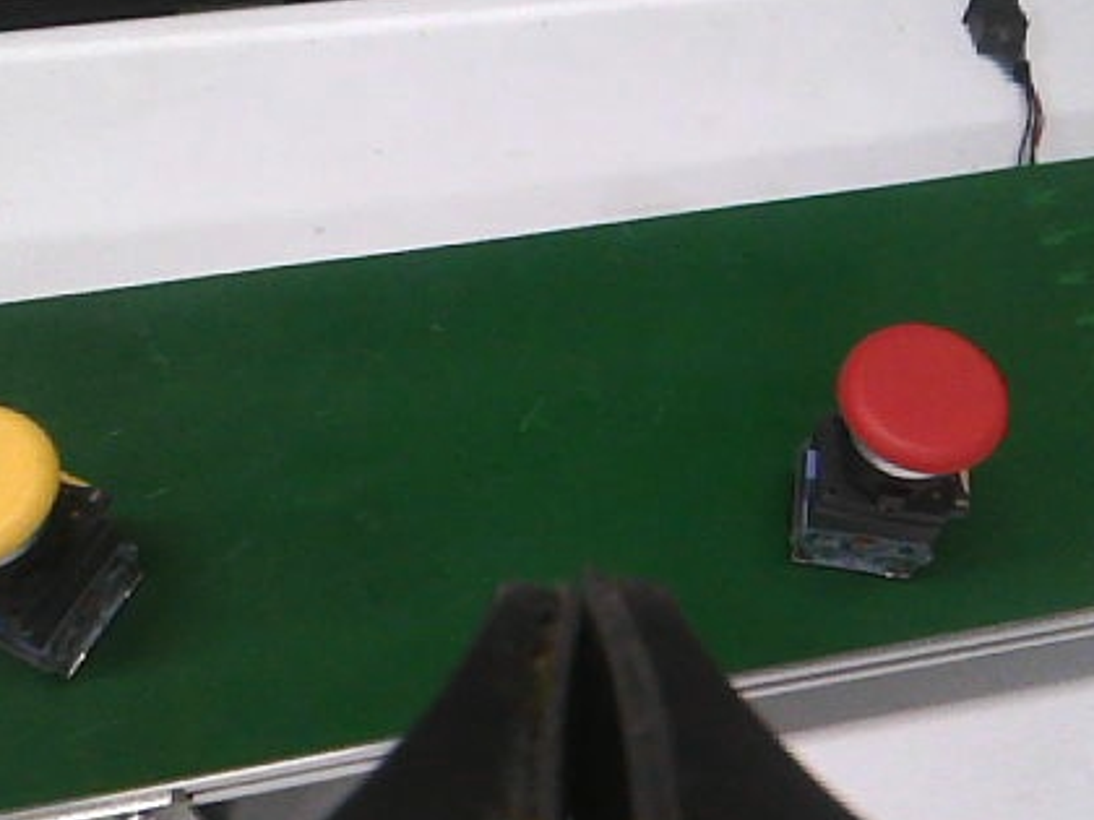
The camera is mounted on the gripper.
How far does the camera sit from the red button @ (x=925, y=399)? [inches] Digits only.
11.6
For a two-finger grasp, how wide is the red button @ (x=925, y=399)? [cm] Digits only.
3.8
